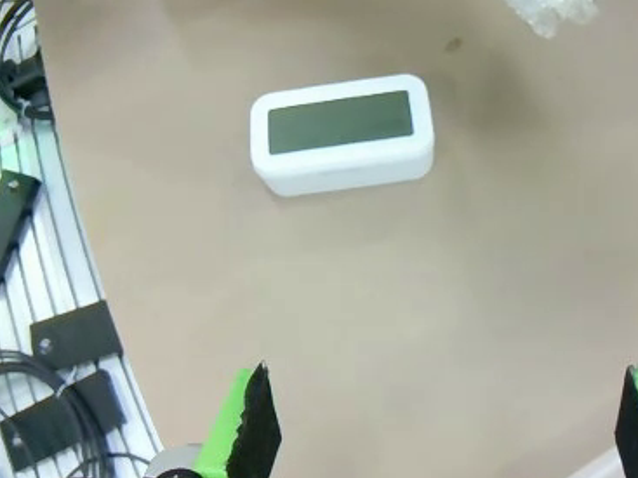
> Need to know the nearer one: pixel 126,381 or pixel 183,202.
pixel 183,202
> distance camera the unwrapped clock at pixel 341,136
roughly 416 mm
> For this image, determine the depth of pixel 451,186.
roughly 426 mm
> camera to pixel 35,461 longer than camera to pixel 219,225? Answer yes or no.
yes
> Let me know the depth of pixel 524,449.
roughly 354 mm
> In this picture, how far from the camera is pixel 557,91?
roughly 431 mm
> How distant is pixel 35,461 from the unwrapped clock at pixel 341,136?
roughly 429 mm
